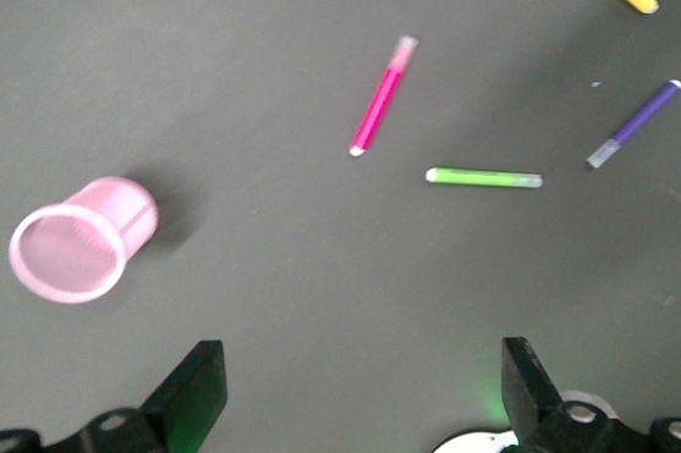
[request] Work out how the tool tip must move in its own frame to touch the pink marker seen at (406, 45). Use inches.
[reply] Right: 0.8 in; up: 7.2 in; forward: 13.6 in.
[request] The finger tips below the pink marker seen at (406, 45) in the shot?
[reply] Yes.
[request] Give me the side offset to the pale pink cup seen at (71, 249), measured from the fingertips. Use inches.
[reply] Left: 12.4 in.
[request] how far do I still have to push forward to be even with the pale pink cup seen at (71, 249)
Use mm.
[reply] 306 mm.
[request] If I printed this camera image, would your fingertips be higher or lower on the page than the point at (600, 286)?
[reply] Lower.
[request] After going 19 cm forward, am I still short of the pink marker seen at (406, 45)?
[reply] Yes.
